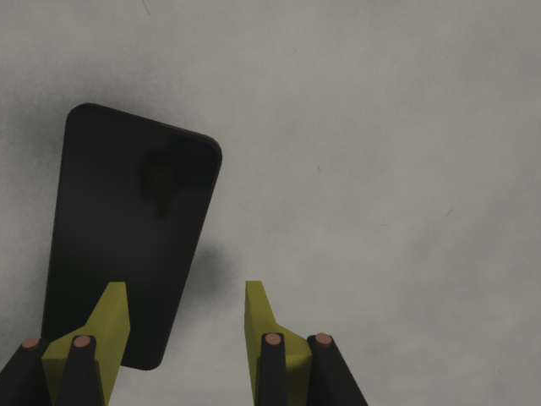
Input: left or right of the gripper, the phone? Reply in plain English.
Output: The phone lies to the gripper's left.
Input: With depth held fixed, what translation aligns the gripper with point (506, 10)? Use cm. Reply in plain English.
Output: Centering the claw on point (506, 10) means moving it 13.2cm right and 10.8cm up.
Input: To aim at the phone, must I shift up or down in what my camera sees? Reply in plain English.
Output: Seen from the hand camera, aiming at the phone calls for a shift up.
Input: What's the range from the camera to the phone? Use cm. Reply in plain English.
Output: The camera is separated from the phone by 18.9cm.
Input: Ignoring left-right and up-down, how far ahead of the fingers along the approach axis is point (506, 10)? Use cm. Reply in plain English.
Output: The forward offset of point (506, 10) from the gripper's fingertips along the approach axis is 4.8cm.
